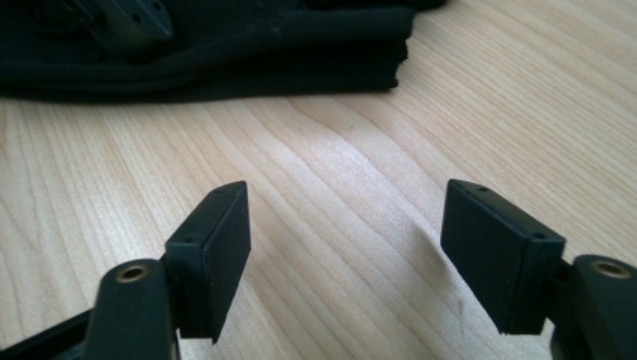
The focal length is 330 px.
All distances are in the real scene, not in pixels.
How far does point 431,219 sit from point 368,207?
0.023 meters

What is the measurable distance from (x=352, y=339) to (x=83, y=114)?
0.463 ft

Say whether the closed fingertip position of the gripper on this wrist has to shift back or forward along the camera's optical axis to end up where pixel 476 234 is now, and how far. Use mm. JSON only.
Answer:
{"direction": "back", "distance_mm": 34}

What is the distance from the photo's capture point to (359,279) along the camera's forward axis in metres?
0.108

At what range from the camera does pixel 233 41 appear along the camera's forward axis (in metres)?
0.128

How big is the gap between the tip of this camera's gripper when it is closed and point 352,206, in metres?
0.009

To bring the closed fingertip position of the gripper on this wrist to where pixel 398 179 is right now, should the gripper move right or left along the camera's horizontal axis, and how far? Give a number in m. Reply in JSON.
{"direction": "right", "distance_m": 0.022}

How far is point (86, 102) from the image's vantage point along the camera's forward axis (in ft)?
0.467

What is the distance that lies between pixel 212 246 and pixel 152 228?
2.55 inches

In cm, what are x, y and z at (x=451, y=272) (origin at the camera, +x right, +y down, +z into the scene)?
(4.5, 3.1, 10.9)

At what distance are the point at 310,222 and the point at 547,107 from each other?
113 millimetres

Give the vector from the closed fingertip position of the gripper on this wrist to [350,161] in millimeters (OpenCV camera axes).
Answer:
(4, -14, 16)

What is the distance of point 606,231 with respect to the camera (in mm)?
114

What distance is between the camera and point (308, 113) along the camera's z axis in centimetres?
13.9

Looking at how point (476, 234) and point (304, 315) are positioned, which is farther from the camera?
point (304, 315)

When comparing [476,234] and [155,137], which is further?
[155,137]

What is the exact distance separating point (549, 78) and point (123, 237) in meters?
0.187

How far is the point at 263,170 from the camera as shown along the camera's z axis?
12.7cm

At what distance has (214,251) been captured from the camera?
0.217ft

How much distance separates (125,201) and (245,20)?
0.085 meters

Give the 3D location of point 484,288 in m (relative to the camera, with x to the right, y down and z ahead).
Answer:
(0.039, 0.026, 0.076)

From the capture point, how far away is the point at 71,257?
112 mm

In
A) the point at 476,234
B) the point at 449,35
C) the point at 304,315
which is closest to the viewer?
the point at 476,234

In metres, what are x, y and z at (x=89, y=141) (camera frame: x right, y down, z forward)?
(-0.094, -0.016, 0.133)

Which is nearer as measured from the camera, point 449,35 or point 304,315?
point 304,315

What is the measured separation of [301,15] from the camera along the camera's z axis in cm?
12.3

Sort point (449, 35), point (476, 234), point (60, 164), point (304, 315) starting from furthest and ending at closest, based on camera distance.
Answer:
point (449, 35)
point (60, 164)
point (304, 315)
point (476, 234)
